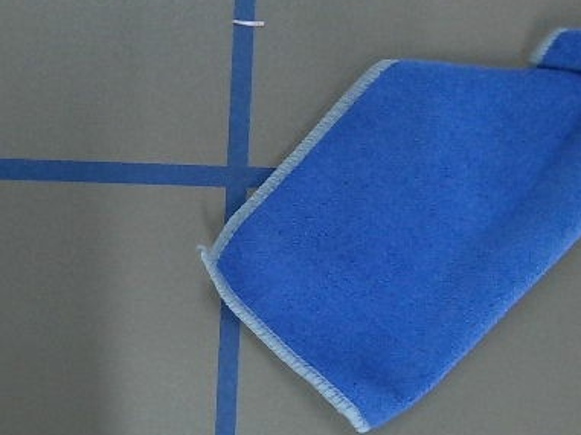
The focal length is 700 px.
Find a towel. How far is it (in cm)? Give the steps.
Position in the image: (447, 180)
Edge pixels: (353, 87), (541, 275)
Apparent size = √((541 - 353)² + (275 - 87)²) = 266 px
True size ≈ 12.2 cm
Distance from the camera = focal length × true size / apparent size = 700 × 12.2 / 266 = 32.1 cm
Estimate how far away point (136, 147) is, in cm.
34.2
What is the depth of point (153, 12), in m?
0.337
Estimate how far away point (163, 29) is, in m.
0.338
